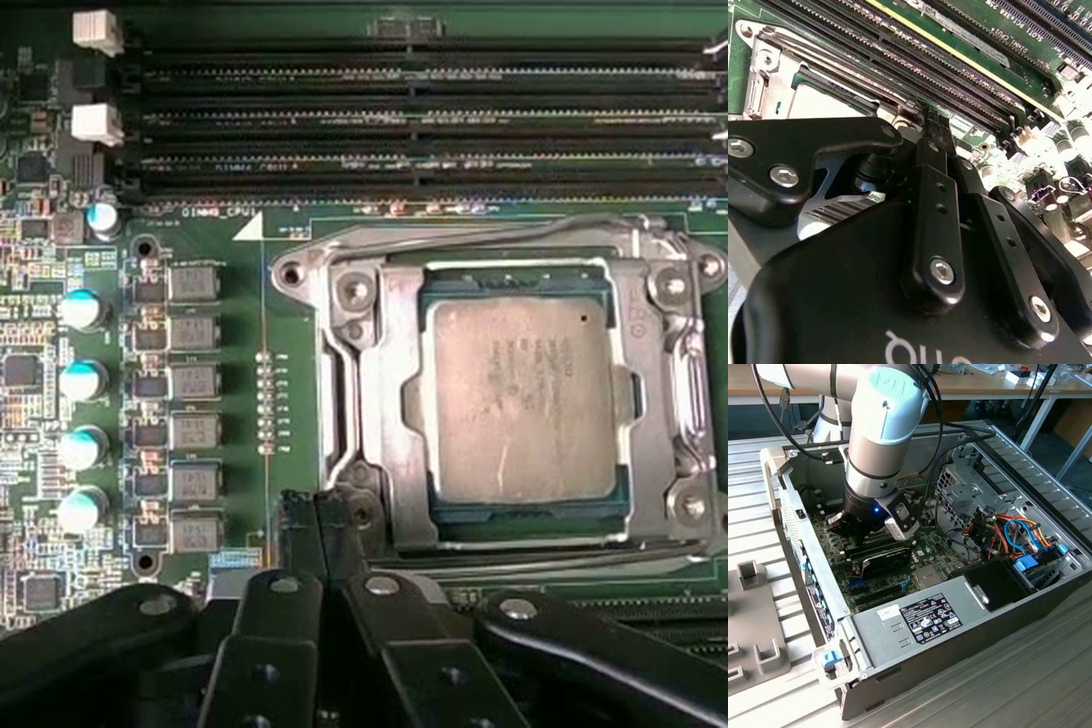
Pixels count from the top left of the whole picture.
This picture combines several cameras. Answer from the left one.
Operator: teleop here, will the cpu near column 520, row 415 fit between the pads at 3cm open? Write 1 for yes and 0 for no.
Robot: 0
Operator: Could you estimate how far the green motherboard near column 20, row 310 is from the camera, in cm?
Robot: 17.3cm
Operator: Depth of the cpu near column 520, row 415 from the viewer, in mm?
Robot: 165mm
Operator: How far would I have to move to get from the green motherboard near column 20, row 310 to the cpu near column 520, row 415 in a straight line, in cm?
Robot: 11.0cm
